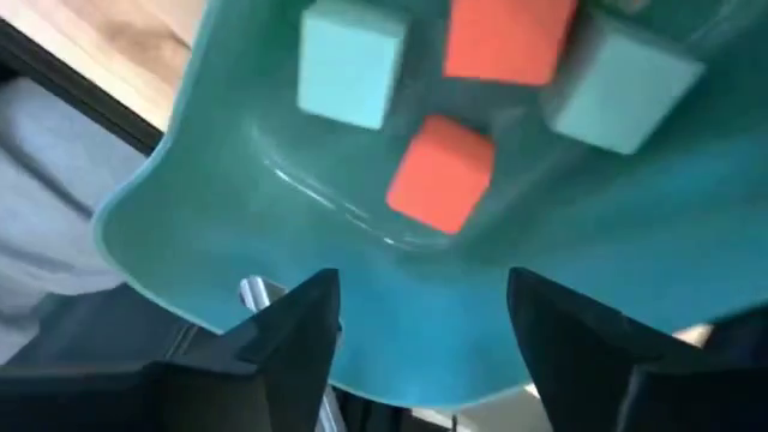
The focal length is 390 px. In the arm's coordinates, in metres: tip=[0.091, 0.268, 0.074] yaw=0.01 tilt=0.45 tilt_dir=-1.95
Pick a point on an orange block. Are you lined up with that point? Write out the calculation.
Orange block: pixel (441, 181)
Going straight down, the gripper lands at: (444, 178)
Gap right in the picture ≈ -0.002 m
Gap up in the picture ≈ -0.001 m
Picture right, in the arm's axes = (cos(yaw), sin(yaw)) = (cos(0.01), sin(0.01)) = (1.000, 0.010)
Picture up, in the arm's axes = (-sin(yaw), cos(yaw)) = (-0.010, 1.000)
Move = gap right · picture right + gap up · picture up = -0.002 · (1.000, 0.010) + (-0.001) · (-0.010, 1.000) = (-0.002, -0.001) m
Target = tip + move = (0.091, 0.268) + (-0.002, -0.001) = (0.089, 0.267) m
Length of the move = √((-0.002)² + (-0.001)²) = 0.002 m
Lined up (within 0.02 m)? 0.002 < 0.02, so yes
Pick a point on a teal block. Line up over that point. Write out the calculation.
Teal block: pixel (353, 31)
Going straight down, the gripper lands at: (444, 178)
Gap right in the picture ≈ -0.030 m
Gap up in the picture ≈ 0.050 m
Picture right, in the arm's axes = (cos(yaw), sin(yaw)) = (cos(0.01), sin(0.01)) = (1.000, 0.010)
Picture up, in the arm's axes = (-sin(yaw), cos(yaw)) = (-0.010, 1.000)
Move = gap right · picture right + gap up · picture up = -0.030 · (1.000, 0.010) + 0.050 · (-0.010, 1.000) = (-0.030, 0.050) m
Target = tip + move = (0.091, 0.268) + (-0.030, 0.050) = (0.061, 0.318) m
Length of the move = √((-0.030)² + 0.050²) = 0.058 m
Lined up to begin with (within 0.02 m)? 0.058 ≥ 0.02, so no
